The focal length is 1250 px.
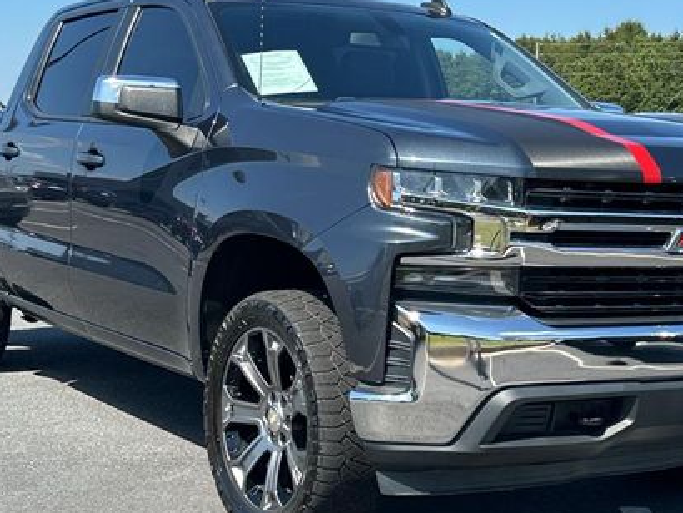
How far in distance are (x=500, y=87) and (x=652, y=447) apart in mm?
1978

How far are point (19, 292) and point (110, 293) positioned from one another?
4.15 feet

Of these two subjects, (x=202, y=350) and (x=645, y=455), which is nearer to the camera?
(x=645, y=455)

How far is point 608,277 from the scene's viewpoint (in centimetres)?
373

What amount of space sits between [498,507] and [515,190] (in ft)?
5.31

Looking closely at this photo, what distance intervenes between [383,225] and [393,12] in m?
2.17

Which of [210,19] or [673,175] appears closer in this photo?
[673,175]

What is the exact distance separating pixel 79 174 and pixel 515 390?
2.61 metres

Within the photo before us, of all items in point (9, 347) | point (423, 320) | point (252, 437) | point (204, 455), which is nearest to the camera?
point (423, 320)

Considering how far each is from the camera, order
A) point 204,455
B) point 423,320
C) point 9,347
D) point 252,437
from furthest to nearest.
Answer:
point 9,347 → point 204,455 → point 252,437 → point 423,320

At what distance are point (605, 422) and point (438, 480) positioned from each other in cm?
53

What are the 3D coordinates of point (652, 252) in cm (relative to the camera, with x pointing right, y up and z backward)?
(94, 1, -377)

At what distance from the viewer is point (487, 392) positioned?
139 inches

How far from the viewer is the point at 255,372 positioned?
429 cm

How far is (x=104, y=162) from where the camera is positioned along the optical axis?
17.2 feet

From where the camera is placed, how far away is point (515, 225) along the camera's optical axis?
11.9ft

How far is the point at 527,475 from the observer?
375 centimetres

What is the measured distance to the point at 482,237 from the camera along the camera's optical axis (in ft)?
11.9

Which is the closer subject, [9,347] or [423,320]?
[423,320]

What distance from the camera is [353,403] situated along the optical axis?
373cm

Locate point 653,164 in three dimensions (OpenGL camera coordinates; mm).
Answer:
(942, 279, -3769)

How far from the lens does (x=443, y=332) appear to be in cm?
354

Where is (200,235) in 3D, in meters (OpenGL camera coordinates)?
(-0.51, 0.07, -4.51)
